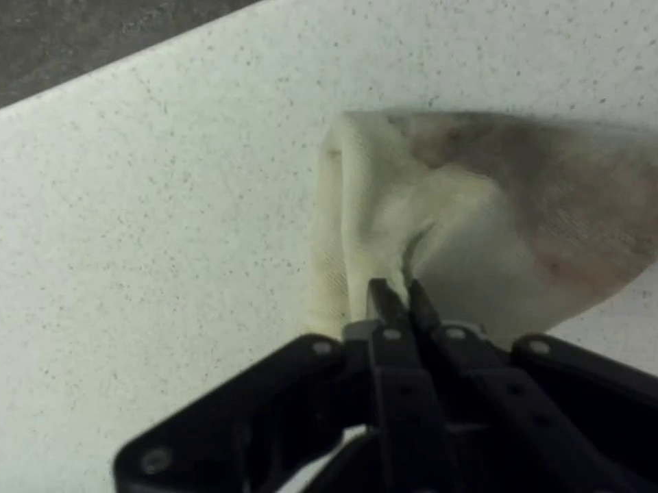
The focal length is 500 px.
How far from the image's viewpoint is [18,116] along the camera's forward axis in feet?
0.911

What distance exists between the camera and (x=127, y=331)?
1.040 ft

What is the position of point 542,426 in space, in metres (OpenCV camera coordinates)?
(0.037, 0.031, 0.090)

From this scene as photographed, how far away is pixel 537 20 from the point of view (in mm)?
237

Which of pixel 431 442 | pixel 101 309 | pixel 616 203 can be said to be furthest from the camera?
pixel 101 309

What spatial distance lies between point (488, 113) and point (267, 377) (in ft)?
0.637

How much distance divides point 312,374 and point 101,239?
23.2cm

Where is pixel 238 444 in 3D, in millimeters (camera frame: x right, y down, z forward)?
(-17, 36, 92)

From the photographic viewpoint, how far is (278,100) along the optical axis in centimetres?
26.0

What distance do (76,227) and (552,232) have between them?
0.860 ft

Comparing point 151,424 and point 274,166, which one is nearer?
point 274,166

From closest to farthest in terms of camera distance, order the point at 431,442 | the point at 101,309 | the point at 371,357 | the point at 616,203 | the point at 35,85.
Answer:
1. the point at 431,442
2. the point at 371,357
3. the point at 616,203
4. the point at 101,309
5. the point at 35,85

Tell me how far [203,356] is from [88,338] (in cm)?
7.9

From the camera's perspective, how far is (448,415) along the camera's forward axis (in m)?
0.113

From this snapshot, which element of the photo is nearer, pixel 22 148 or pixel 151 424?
pixel 22 148

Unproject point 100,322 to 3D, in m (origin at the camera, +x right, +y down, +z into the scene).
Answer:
(-0.148, 0.049, 0.317)

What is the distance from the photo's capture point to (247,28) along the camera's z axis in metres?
0.250

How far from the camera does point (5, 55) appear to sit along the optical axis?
1.178 metres

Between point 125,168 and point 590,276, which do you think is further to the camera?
point 125,168

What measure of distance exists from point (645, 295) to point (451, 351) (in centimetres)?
20.9

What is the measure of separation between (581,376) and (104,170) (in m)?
0.260

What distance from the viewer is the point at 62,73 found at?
3.874 feet

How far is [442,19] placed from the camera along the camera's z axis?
0.241 metres
